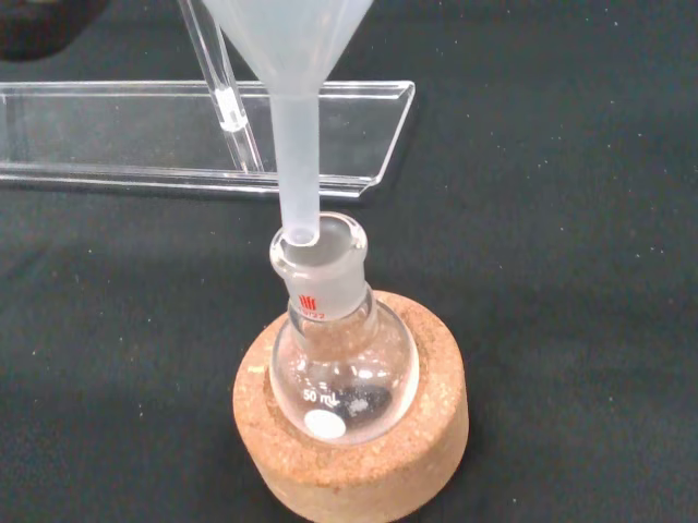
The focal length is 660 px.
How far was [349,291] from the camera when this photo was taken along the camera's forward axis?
18.3 cm

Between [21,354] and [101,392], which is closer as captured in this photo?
[101,392]

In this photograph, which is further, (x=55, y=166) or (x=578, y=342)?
(x=55, y=166)

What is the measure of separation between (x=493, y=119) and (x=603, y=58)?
85 millimetres

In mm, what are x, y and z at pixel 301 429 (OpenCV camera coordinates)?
(-16, 52, 207)

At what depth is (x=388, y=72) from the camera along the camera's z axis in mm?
424

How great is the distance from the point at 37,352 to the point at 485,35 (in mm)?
327

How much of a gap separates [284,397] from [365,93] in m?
0.242

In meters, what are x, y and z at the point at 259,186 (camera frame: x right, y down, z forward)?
(-0.049, -0.040, 0.352)

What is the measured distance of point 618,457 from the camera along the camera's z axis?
0.220 metres

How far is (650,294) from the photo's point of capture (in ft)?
0.870

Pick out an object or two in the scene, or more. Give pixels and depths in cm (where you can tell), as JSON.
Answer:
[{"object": "cork ring", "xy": [360, 463]}, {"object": "flask", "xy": [344, 366], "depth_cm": 19.8}]

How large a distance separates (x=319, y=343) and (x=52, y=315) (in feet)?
0.568

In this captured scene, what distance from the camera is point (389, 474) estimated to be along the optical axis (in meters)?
0.196

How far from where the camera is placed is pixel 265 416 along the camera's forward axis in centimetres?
21.4

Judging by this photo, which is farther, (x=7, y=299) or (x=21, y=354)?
(x=7, y=299)

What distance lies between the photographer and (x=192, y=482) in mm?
237

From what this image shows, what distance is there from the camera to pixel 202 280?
0.311 m
